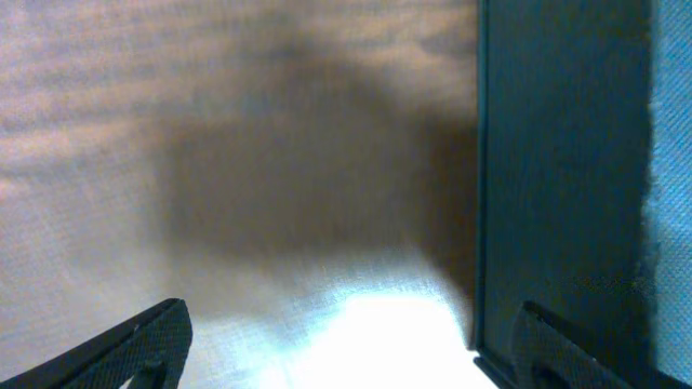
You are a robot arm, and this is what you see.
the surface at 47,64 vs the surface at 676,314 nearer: The surface at 676,314.
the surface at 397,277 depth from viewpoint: 14.5 centimeters.
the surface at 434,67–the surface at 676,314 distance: 11.5 centimeters.
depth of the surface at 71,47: 13.8 centimeters.
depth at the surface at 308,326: 14.2 centimeters.
